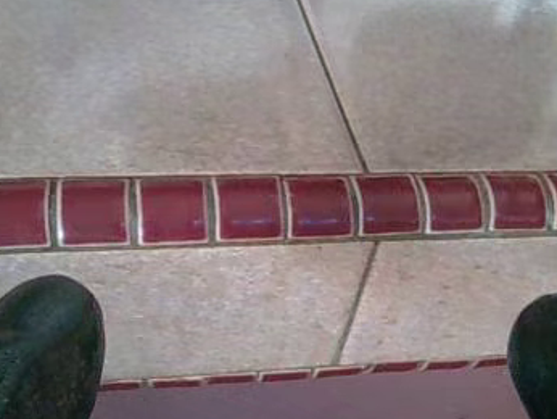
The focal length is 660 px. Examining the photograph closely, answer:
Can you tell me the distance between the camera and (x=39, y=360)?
0.07 meters

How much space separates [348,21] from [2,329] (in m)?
0.21

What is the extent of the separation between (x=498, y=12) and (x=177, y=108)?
0.515 ft

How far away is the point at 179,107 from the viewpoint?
0.21 metres

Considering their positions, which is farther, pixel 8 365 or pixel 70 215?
pixel 70 215

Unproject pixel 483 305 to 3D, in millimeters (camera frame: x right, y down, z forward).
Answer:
(66, 31, 207)

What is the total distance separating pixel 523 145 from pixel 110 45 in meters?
0.14

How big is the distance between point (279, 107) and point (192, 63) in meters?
0.04

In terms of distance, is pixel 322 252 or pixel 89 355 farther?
pixel 322 252

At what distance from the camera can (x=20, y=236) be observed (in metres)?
0.16

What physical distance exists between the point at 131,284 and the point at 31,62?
92 millimetres

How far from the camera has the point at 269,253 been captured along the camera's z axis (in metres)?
0.18

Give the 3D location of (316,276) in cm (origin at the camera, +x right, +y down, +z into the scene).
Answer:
(1.1, 2.0, 18.5)

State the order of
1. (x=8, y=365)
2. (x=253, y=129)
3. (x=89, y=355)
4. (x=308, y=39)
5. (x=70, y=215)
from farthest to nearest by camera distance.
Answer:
1. (x=308, y=39)
2. (x=253, y=129)
3. (x=70, y=215)
4. (x=89, y=355)
5. (x=8, y=365)

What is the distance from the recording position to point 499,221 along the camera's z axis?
0.620 feet

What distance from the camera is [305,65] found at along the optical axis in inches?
9.29

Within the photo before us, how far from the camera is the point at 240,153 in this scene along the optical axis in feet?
0.65

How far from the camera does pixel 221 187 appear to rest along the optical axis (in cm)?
17.7

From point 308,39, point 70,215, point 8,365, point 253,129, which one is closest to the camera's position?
point 8,365

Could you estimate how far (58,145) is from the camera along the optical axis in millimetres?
188

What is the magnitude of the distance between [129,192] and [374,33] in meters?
0.13

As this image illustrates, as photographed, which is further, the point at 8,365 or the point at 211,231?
the point at 211,231

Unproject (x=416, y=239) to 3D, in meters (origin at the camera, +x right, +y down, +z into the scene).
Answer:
(0.039, 0.009, 0.184)
